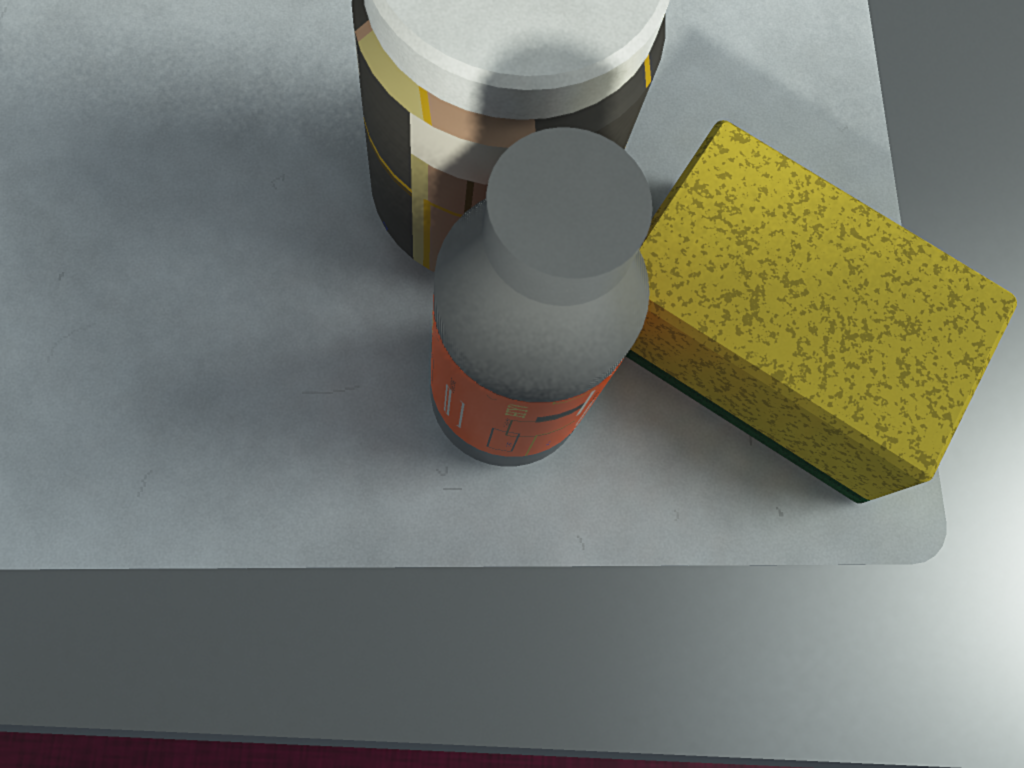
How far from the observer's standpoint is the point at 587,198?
16.0cm

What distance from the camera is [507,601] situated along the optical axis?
0.260m

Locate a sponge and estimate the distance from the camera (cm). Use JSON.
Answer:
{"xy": [813, 318], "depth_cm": 25.0}

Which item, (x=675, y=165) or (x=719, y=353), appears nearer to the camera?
(x=719, y=353)

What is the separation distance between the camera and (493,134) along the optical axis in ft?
0.664

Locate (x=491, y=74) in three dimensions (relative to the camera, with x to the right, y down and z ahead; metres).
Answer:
(-0.004, -0.064, 0.186)

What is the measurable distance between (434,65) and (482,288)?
0.165ft

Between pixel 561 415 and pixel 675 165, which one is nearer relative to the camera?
pixel 561 415

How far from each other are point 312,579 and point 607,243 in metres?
0.148

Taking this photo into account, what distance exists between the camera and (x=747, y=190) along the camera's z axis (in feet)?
0.853

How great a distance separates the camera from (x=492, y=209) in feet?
0.518

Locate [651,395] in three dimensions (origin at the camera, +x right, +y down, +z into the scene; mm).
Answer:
(44, 4, 282)

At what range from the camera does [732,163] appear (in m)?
0.262

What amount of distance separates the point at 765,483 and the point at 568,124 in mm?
134

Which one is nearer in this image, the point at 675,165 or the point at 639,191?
the point at 639,191

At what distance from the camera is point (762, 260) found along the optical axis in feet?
0.833

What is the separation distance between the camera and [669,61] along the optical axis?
0.318 metres

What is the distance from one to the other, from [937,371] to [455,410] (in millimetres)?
135
